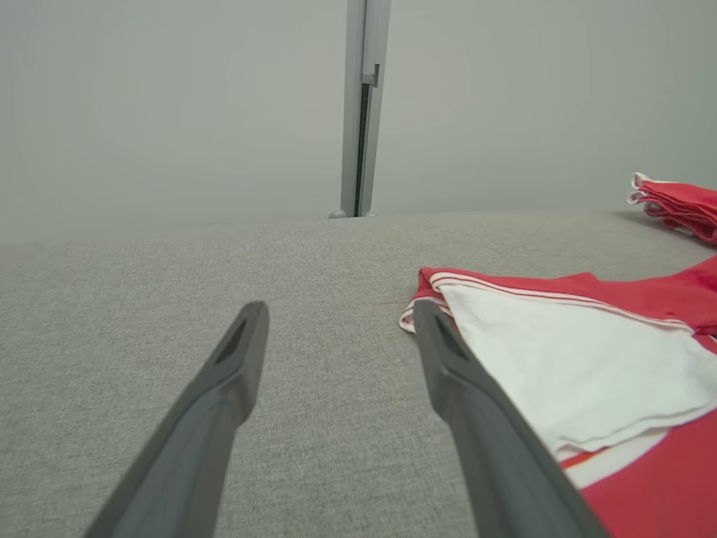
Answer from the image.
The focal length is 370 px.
The spot at pixel (38, 481) is it farther from camera than the spot at pixel (63, 121)? Reply YES or NO.
=> NO
camera to the spot at pixel (292, 309) distance pls
=> Roughly 259mm
Which is nearer to us in this shot, the spot at pixel (314, 258) or the spot at pixel (134, 337)?
=> The spot at pixel (134, 337)
From the viewpoint of this shot, is the spot at pixel (80, 433) under 130mm away? Reply YES or NO.
=> NO
Not the pixel distance, the real one: how far is the spot at pixel (292, 309) from the spot at pixel (80, 433)?
=> Roughly 138mm
